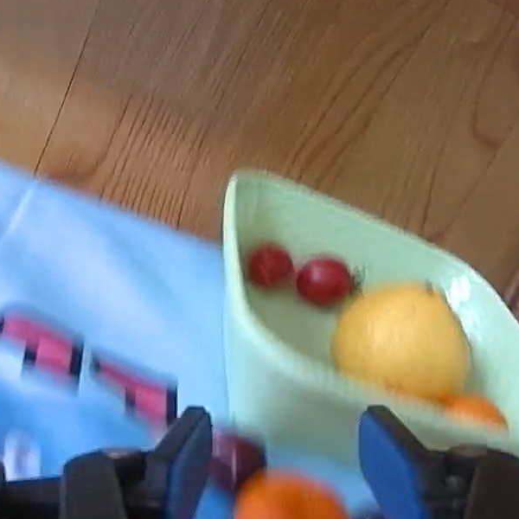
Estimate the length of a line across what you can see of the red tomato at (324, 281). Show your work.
True size ≈ 2.9 cm
Endpoints: (302, 296), (347, 266)
Size in the image = √((347 − 302)² + (296 − 266)²) = 54 px
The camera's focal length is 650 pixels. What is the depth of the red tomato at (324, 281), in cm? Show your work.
Depth = focal length × true size / size in the image = 650 × 2.9 / 54 = 34.9 cm
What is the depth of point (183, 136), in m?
0.380
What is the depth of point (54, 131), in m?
0.351
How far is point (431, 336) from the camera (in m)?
0.276
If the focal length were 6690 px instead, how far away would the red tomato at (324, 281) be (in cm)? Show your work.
Depth = focal length × true size / size in the image = 6690 × 2.9 / 54 = 359.3 cm
